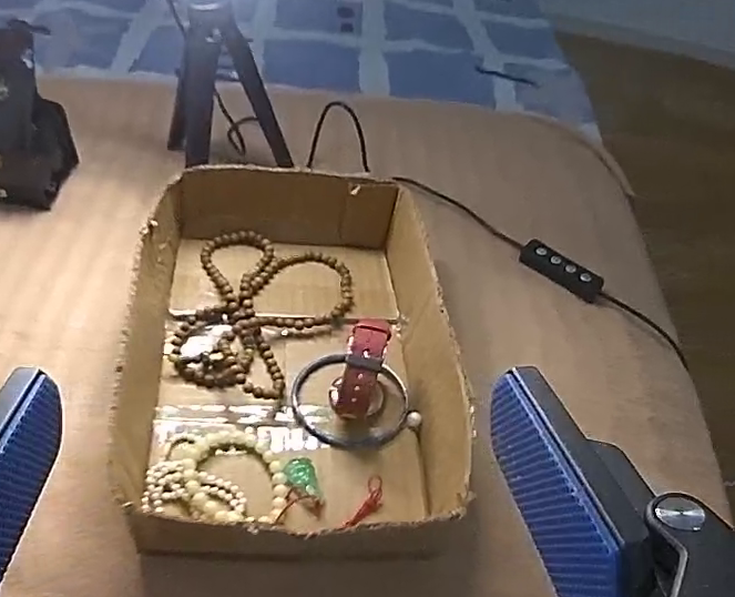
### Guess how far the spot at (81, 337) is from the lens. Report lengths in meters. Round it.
0.42

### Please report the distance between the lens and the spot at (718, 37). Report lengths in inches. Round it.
67

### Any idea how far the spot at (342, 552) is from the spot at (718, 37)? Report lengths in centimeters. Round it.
193

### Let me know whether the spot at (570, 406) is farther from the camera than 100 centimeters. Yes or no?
No

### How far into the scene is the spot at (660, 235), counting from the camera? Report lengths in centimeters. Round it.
115

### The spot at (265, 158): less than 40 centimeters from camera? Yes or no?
No

